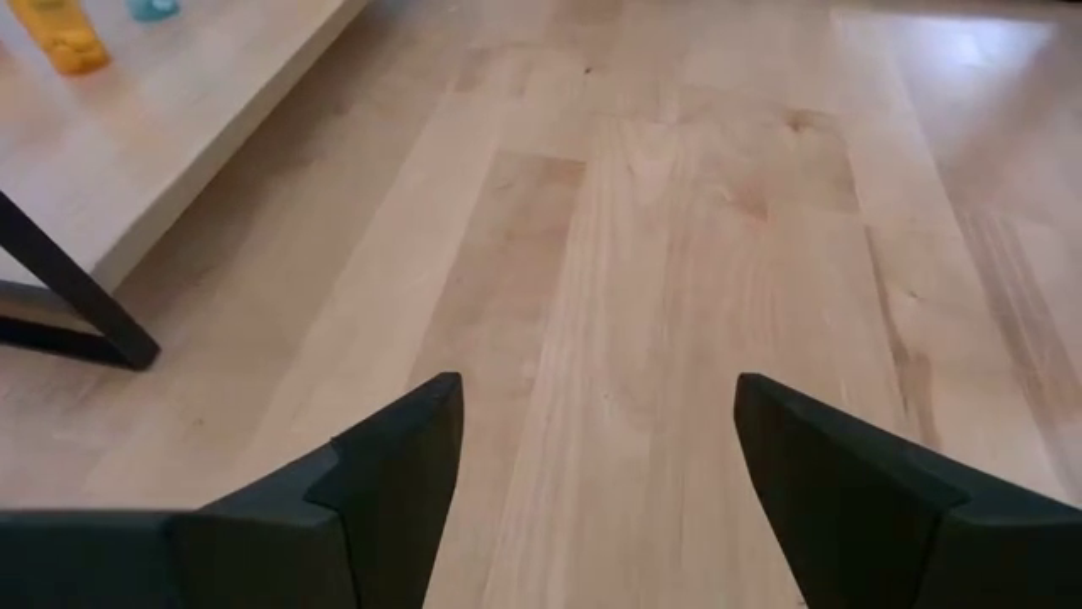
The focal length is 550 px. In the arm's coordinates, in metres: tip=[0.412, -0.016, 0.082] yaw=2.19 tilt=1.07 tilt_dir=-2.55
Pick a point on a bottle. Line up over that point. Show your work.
Bottle: pixel (73, 41)
Spot straight below the gripper: (565, 546)
Offset right in the image: about -0.221 m
Offset up in the image: about 0.193 m
Image right, in the arm's axes = (cos(yaw), sin(yaw)) = (cos(2.19), sin(2.19)) = (-0.580, 0.814)
Image up, in the arm's axes = (-sin(yaw), cos(yaw)) = (-0.814, -0.580)
Move = offset right * image right + offset up * image up = -0.221 * (-0.580, 0.814) + 0.193 * (-0.814, -0.580) = (-0.029, -0.292) m
Goal = tip + move = (0.412, -0.016) + (-0.029, -0.292) = (0.383, -0.308) m
Length of the move = sqrt((-0.029)^2 + (-0.292)^2) = 0.293 m
Lined up to begin with (within 0.02 m)? 0.293 >= 0.02, so no
